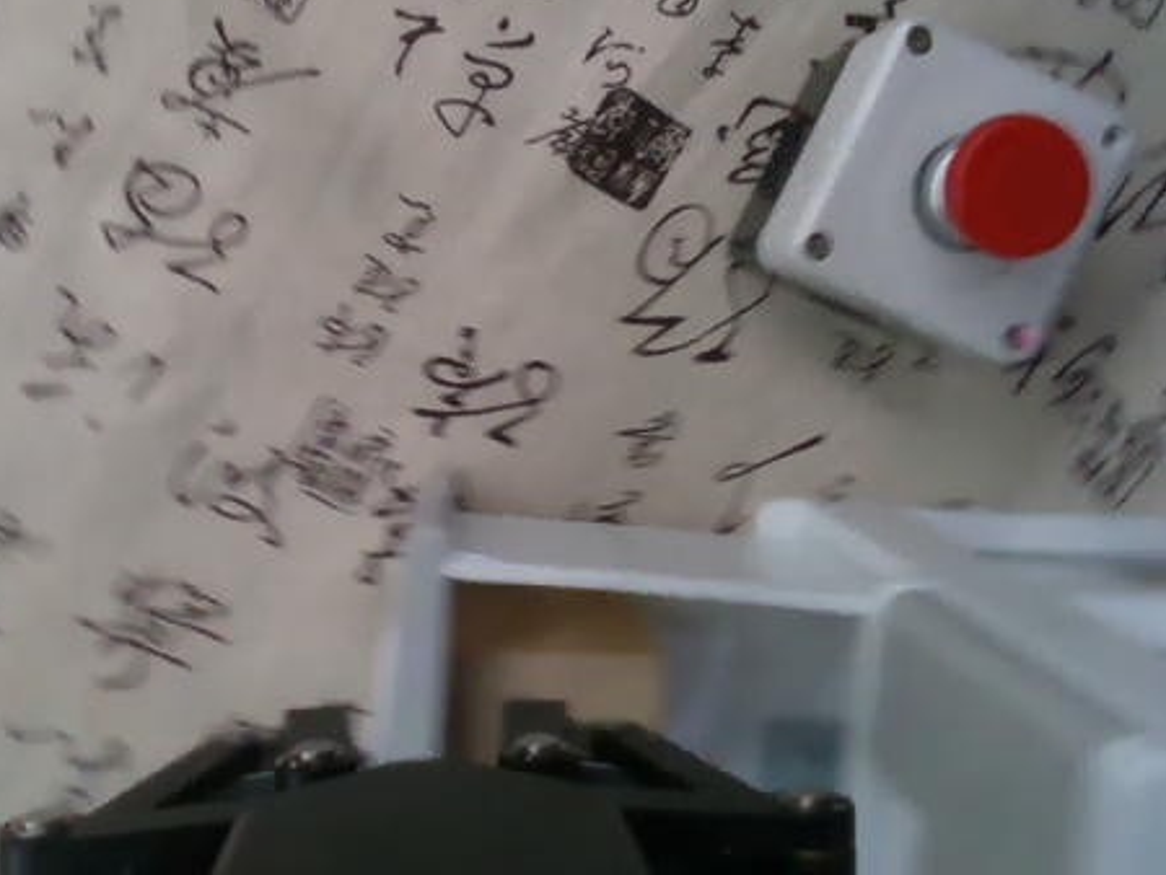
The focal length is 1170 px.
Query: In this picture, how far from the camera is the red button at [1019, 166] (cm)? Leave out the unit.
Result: 26.0
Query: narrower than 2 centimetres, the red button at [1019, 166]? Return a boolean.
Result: False
